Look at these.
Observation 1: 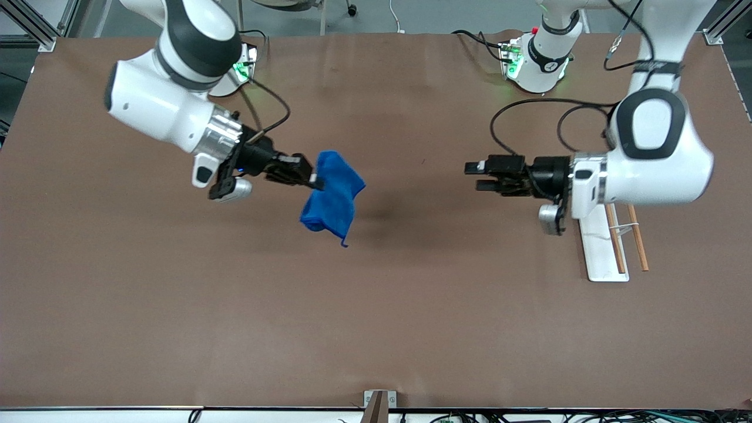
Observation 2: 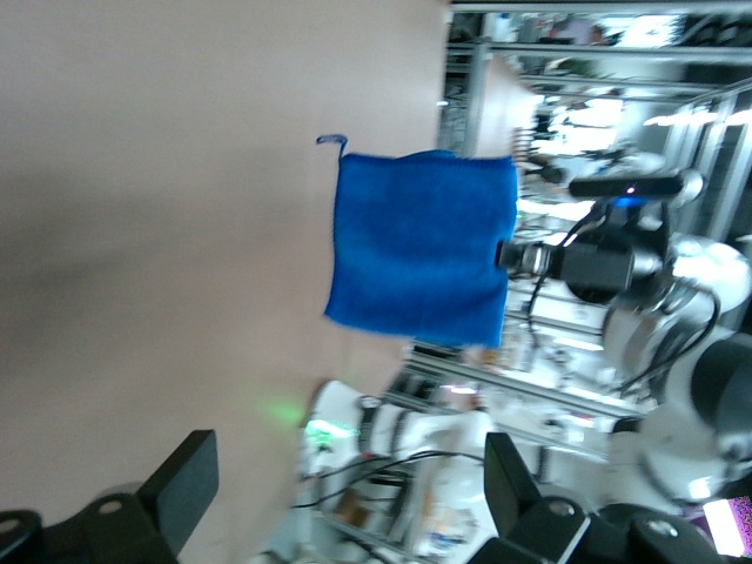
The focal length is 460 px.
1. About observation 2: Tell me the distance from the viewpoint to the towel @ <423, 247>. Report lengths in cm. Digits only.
40.5
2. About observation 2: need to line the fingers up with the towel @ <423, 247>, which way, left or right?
right
